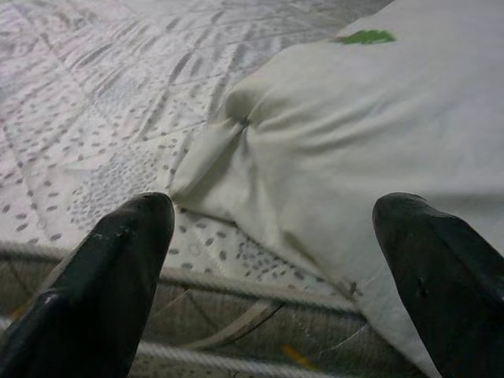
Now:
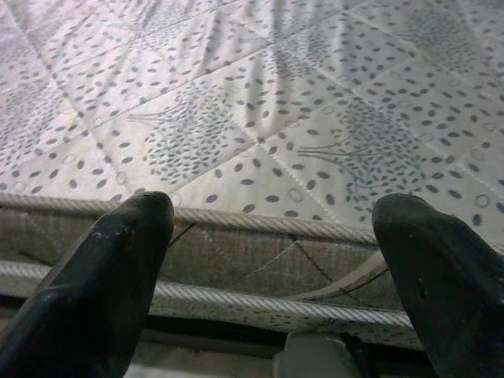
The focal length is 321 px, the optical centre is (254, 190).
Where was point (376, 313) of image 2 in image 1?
[261, 364]
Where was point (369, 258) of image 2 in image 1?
[249, 309]
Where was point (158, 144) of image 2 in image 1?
[84, 196]
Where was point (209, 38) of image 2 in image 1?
[153, 111]
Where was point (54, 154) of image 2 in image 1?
out of view
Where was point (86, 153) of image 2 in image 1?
[15, 198]
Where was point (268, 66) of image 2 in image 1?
[197, 140]
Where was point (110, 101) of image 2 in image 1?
[51, 156]
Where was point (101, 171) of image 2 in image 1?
[25, 216]
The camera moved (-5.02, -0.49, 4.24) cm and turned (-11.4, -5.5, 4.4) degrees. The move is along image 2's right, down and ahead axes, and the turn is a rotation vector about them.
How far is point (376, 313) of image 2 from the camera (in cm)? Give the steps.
Same point in image 1: (261, 364)
Lens distortion: small
With the camera's turn undone = (261, 364) rotated by (11.4, 5.5, -4.4) degrees = (300, 287)
Shift in x = 300 - 376 = -76 px
Pixels from centre = 300 - 254 = 46 px
Depth = (focal length · move right - pixels from centre · move ahead) / shift = (321 · (-5.02) - 46 · 4.24) / (-76) = (-1611.42 - 195.04) / (-76) = -1806.46 / (-76) = 23.8 cm
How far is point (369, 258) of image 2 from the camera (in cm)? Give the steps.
Same point in image 1: (249, 309)
Lens distortion: small
With the camera's turn undone = (249, 309) rotated by (11.4, 5.5, -4.4) degrees = (286, 240)
Shift in x = 286 - 369 = -83 px
Pixels from centre = 286 - 254 = 32 px
Depth = (focal length · move right - pixels from centre · move ahead) / shift = (321 · (-5.02) - 32 · 4.24) / (-83) = (-1611.42 - 135.68) / (-83) = -1747.1 / (-83) = 21.0 cm
